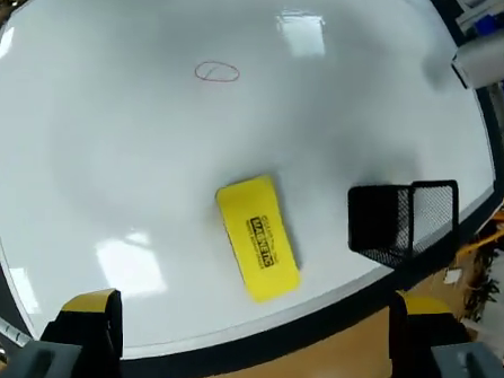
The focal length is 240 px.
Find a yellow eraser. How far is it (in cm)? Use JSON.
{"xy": [248, 203], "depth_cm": 20.2}
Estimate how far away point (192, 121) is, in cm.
21.6
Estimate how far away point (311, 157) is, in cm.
23.8
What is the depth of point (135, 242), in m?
0.206
